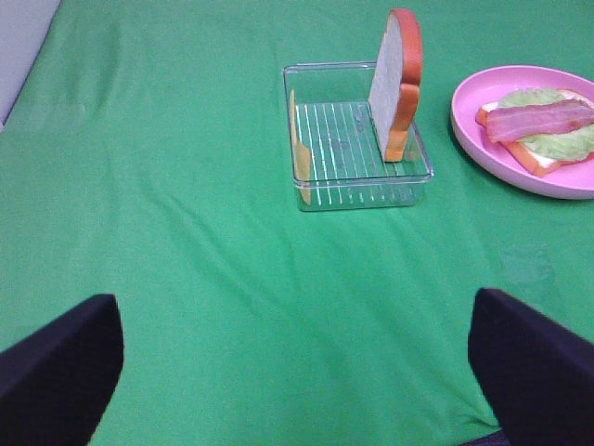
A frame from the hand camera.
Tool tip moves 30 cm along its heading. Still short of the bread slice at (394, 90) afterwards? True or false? true
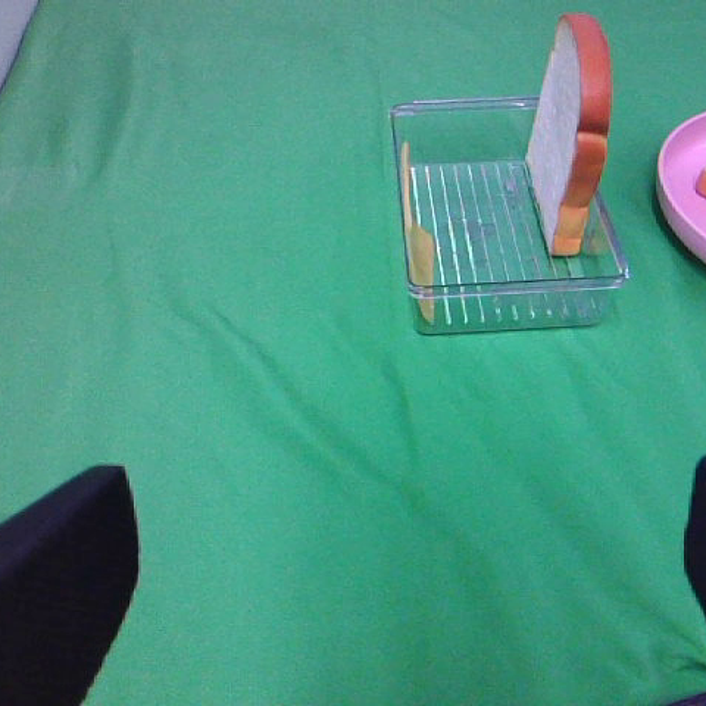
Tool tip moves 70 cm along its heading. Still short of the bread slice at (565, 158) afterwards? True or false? false
